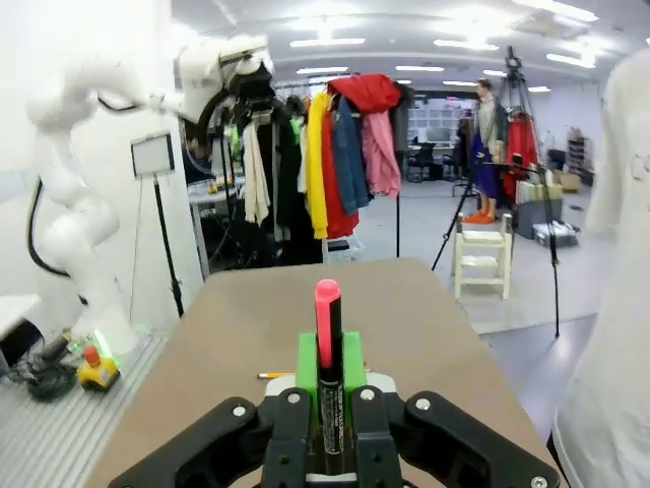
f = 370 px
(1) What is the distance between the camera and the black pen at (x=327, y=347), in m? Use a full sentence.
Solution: Measured from the camera, the black pen at (x=327, y=347) is 0.135 m away.
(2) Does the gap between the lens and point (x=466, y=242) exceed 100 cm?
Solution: yep
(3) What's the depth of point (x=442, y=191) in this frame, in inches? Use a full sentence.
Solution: Point (x=442, y=191) has a depth from the camera of 215.1 in.
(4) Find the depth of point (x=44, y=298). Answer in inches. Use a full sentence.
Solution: In this image, the depth of point (x=44, y=298) is roughly 68.2 in.
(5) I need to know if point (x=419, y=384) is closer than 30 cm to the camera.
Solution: nope
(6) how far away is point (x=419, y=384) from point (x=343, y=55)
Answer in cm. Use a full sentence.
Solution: Measured point to point, point (x=343, y=55) and point (x=419, y=384) are 560.6 cm apart.
